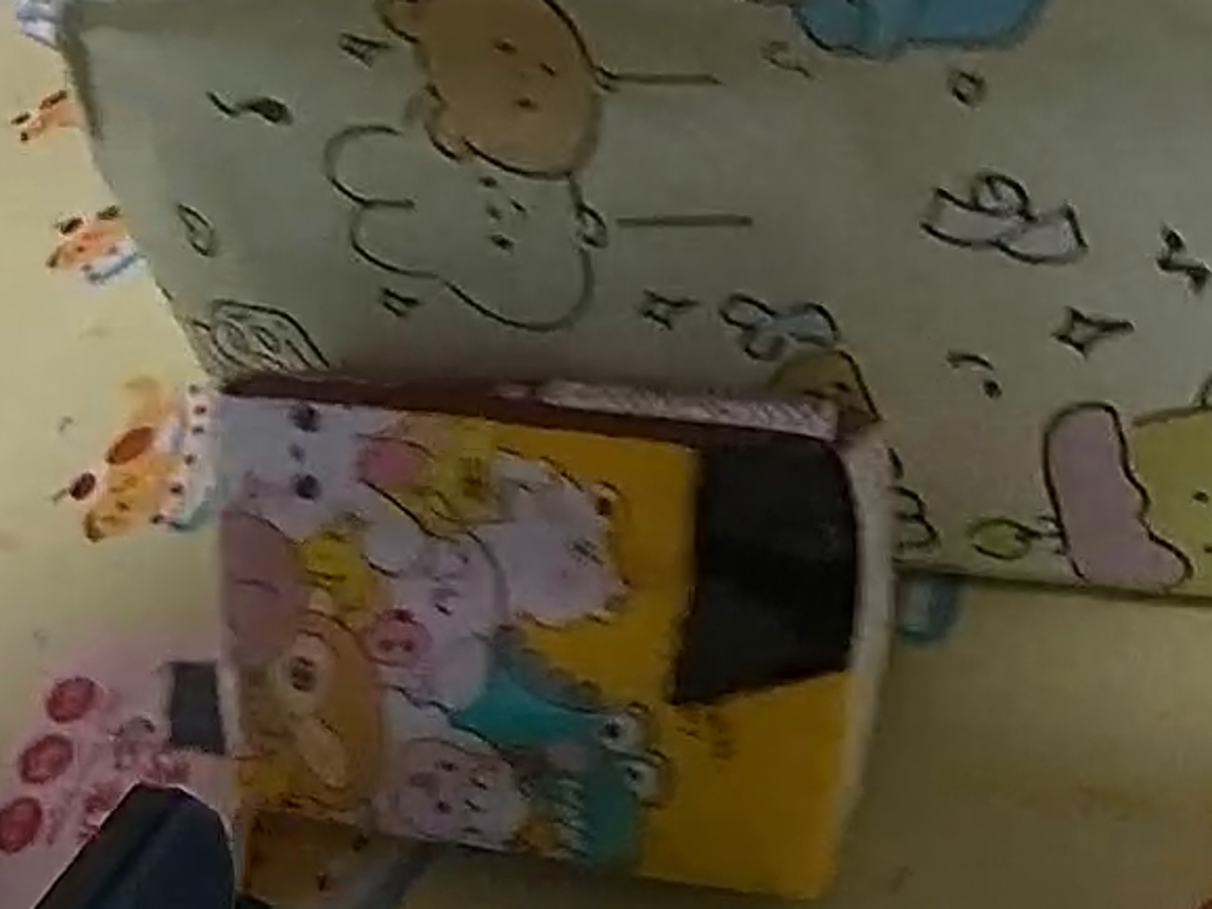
Q1. is the tissue pack located at (543, 646) over 0.11 metres wide
[A] No
[B] Yes
A1. [A] No

Q2. How far are the pink pack located at (82, 740) and the bin located at (982, 174) from each other?
[A] 0.096 metres
[B] 0.146 metres
A2. [B] 0.146 metres

Q3. Which is closest to the camera between the pink pack located at (82, 740) and the bin?
[A] the pink pack
[B] the bin
A3. [B] the bin

Q4. depth of the tissue pack located at (543, 646)
[A] 0.130 metres
[B] 0.353 metres
[C] 0.214 metres
A4. [A] 0.130 metres

